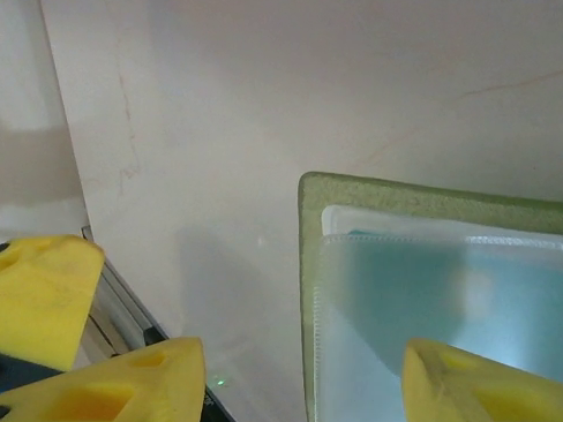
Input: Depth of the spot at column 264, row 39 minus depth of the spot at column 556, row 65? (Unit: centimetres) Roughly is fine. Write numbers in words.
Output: Eight centimetres.
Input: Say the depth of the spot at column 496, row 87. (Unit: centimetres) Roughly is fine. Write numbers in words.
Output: Ten centimetres.
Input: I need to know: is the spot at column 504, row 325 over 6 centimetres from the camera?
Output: Yep.
